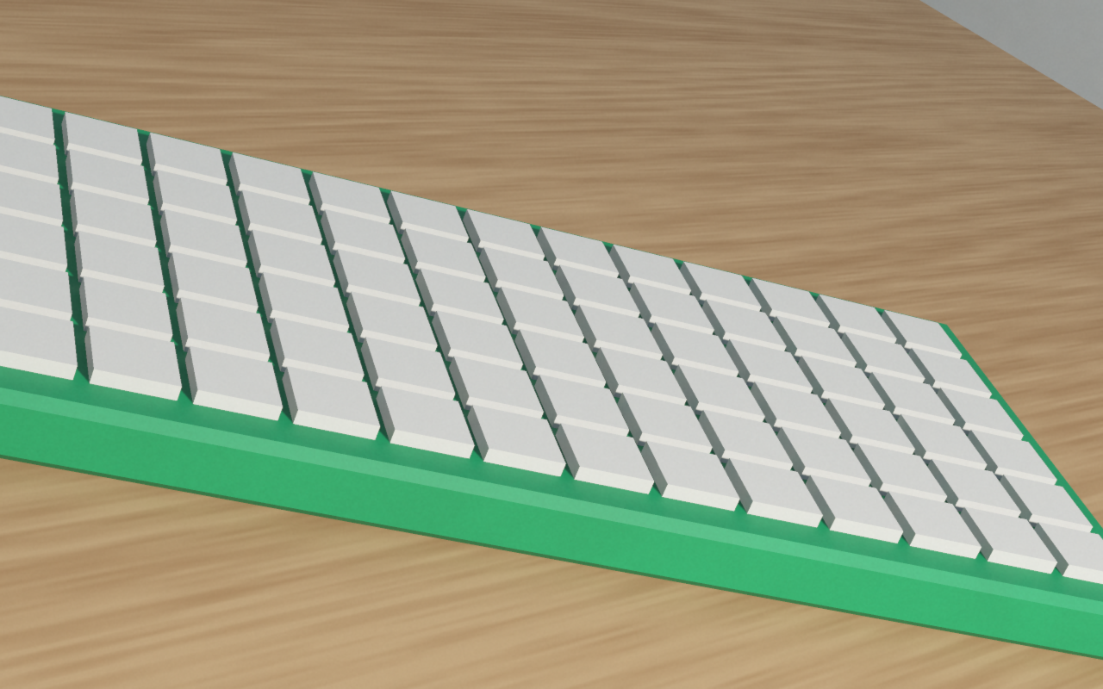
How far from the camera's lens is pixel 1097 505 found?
552 millimetres

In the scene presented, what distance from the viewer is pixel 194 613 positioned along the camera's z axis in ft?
1.227

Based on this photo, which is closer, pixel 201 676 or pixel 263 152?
pixel 201 676

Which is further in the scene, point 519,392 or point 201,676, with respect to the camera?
point 519,392

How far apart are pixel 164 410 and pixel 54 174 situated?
8.4 cm

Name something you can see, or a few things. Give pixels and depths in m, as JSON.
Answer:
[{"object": "keyboard", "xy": [514, 389], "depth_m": 0.451}]

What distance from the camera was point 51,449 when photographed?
0.393m

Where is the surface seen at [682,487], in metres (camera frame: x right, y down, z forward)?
(0.026, 0.028, 0.441)

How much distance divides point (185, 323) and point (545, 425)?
73 mm

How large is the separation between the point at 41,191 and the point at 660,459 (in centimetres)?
13.5

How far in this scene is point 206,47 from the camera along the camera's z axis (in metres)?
0.605

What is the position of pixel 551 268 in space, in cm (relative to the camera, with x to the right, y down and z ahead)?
(0.0, -1.8, 52.1)

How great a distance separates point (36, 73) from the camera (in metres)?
0.548

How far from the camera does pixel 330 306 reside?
1.490 feet

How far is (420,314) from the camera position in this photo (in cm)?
46.6

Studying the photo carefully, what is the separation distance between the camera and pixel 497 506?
42.1 cm

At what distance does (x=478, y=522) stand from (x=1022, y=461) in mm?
152
